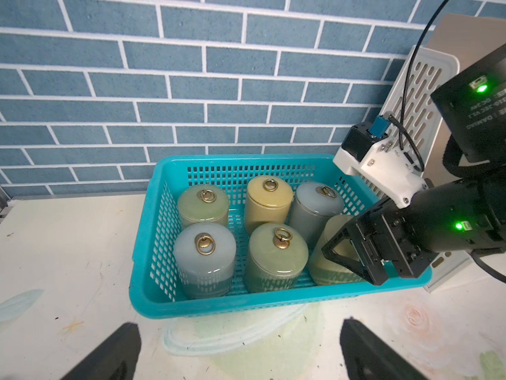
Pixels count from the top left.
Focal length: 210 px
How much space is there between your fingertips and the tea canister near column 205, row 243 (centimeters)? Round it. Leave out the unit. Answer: 18
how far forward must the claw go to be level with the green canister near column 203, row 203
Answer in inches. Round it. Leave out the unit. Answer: 9
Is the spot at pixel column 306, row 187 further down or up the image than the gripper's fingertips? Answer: up
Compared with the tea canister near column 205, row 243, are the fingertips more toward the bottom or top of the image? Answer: bottom
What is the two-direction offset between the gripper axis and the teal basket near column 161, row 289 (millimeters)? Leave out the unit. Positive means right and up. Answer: (-97, -119)
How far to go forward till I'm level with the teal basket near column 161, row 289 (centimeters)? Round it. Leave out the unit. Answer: 13
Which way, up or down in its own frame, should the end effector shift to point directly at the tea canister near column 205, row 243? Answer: down
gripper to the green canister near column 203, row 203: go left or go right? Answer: left
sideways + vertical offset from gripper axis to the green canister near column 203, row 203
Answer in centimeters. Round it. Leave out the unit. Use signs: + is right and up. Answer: (-5, -6)
